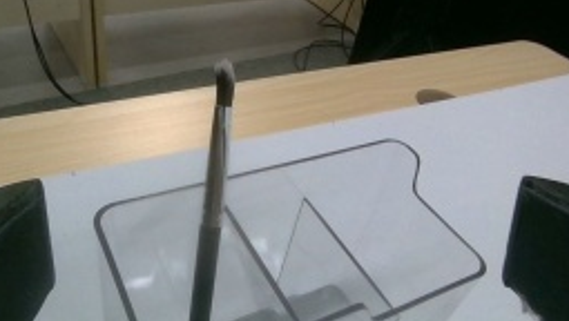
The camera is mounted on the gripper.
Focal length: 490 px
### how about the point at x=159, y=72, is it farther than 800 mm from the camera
yes

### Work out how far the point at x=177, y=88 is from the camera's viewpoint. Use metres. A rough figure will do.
I'd say 1.59 m.

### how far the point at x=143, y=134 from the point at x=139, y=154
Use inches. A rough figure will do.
About 1 in apart.

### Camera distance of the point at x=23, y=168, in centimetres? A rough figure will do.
Maybe 32 cm.

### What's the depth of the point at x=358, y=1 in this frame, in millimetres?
Looks like 2033 mm.

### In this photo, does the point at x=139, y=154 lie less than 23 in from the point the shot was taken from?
yes

